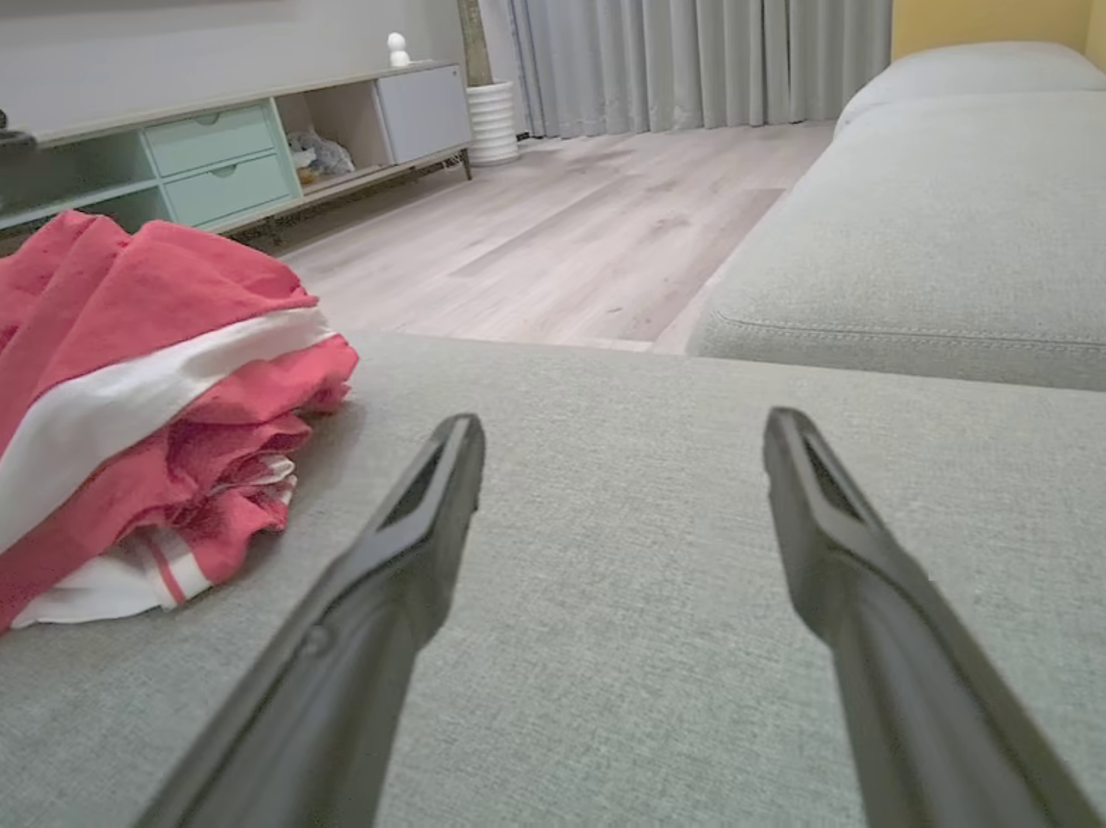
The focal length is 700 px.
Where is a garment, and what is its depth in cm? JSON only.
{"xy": [106, 408], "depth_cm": 25.1}
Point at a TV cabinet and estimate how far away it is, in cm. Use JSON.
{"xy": [220, 167], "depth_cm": 204.9}
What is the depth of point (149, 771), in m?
0.202
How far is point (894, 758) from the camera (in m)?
0.063
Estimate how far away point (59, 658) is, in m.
0.249
